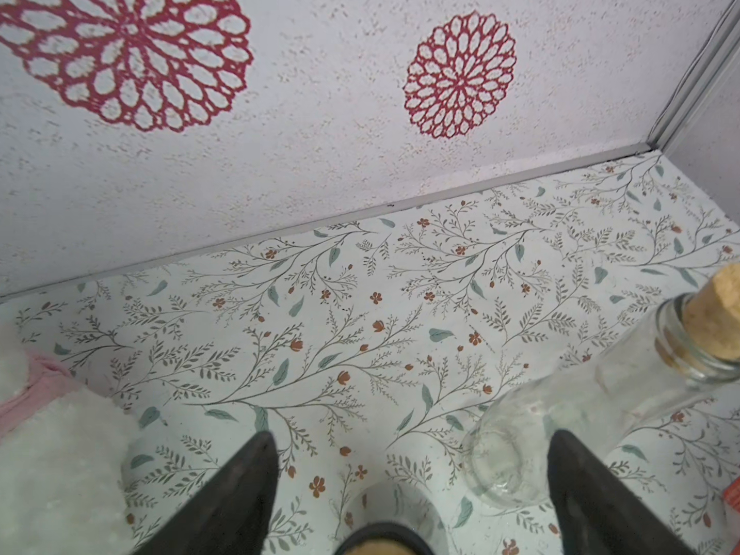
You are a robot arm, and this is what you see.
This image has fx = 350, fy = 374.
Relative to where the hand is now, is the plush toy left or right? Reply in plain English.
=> To center on the plush toy, the arm must translate left.
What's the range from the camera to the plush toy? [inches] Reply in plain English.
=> The distance from the camera to the plush toy is 11.0 inches.
